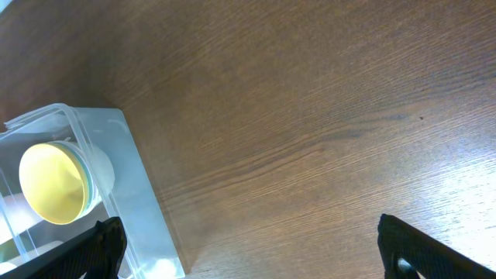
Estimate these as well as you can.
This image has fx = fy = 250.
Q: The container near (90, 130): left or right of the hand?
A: Left.
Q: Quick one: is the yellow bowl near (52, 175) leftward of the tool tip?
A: Yes.
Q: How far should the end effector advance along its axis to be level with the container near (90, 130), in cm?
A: Around 21.1 cm.
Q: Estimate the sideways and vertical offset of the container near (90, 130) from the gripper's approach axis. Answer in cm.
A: 19.3 cm to the left, then 4.8 cm down.
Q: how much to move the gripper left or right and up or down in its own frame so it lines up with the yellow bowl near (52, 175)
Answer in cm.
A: 27.8 cm to the left, then 12.5 cm down.
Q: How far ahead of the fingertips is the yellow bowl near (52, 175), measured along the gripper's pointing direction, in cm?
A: Around 22.8 cm.
